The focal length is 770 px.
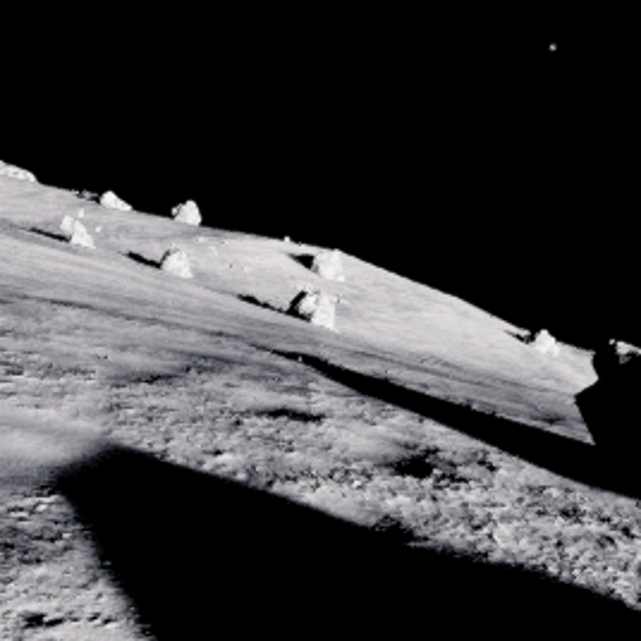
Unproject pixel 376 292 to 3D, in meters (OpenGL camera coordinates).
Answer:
(4.76, 2.46, -77.23)

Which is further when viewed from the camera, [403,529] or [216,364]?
[216,364]

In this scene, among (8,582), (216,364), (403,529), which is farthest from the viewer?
(216,364)

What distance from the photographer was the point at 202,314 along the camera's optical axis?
44.1 feet

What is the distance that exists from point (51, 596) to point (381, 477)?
9.05ft

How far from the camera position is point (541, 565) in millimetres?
4115

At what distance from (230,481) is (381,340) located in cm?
4979

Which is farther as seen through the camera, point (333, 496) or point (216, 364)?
point (216, 364)

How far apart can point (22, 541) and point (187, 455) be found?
158 centimetres

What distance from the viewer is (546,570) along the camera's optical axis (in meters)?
4.06

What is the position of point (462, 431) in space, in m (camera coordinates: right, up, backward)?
(1.15, -0.98, -6.92)

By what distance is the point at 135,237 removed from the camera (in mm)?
70935

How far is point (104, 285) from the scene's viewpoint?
1451 centimetres

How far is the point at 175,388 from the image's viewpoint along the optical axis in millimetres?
5819

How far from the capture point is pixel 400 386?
30.7 feet

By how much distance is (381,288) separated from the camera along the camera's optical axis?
8053 cm

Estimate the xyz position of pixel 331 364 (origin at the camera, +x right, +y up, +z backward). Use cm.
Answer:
(6, -57, -963)

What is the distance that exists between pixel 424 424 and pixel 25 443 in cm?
385

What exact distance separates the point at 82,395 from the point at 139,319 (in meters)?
4.76

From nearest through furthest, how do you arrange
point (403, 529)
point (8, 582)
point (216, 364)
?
point (8, 582), point (403, 529), point (216, 364)

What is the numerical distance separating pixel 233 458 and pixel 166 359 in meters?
2.55

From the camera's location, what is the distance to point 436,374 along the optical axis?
44.5ft
